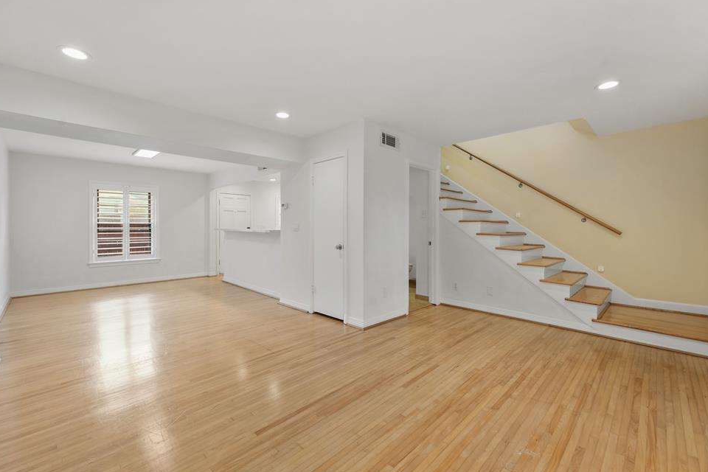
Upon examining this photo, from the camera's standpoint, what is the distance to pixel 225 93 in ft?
10.2

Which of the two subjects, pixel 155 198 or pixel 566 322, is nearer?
pixel 566 322

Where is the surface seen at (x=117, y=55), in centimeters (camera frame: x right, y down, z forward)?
(-183, -140, 243)

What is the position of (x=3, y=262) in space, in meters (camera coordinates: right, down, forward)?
(-5.37, 0.41, 4.89)

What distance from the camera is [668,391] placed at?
2.46 m

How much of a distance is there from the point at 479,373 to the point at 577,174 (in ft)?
12.6

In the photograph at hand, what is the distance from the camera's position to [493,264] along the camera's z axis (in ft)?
15.3

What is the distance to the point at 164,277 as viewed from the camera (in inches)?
298

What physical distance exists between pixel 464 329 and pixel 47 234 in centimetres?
763

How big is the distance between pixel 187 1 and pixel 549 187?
17.5 ft

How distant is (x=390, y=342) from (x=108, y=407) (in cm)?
248

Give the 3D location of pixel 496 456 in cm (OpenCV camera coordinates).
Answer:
(80, 124, 178)

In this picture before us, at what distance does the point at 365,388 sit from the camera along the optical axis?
8.29ft

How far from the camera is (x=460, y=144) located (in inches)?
248

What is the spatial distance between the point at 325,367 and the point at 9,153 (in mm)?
6982

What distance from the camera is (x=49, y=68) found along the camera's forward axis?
2.62m

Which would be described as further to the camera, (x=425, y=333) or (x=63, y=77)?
(x=425, y=333)

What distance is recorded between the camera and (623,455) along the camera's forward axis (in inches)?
70.3

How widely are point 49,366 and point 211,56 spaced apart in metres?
3.15

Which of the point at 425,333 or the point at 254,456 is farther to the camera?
the point at 425,333

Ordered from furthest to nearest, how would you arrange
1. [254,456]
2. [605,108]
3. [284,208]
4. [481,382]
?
1. [284,208]
2. [605,108]
3. [481,382]
4. [254,456]

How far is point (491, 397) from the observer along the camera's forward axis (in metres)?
2.39

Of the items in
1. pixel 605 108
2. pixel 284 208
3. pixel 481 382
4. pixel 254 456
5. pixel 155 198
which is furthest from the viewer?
pixel 155 198
